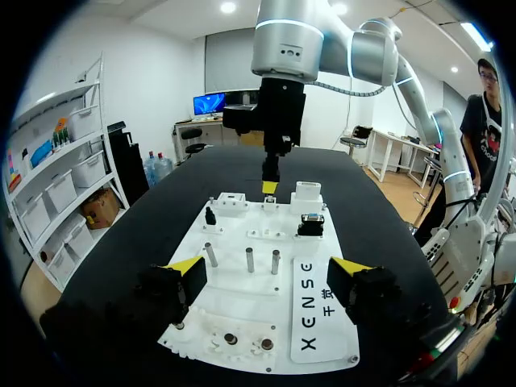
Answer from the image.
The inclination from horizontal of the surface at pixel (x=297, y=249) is 1°.
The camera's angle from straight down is 61°.
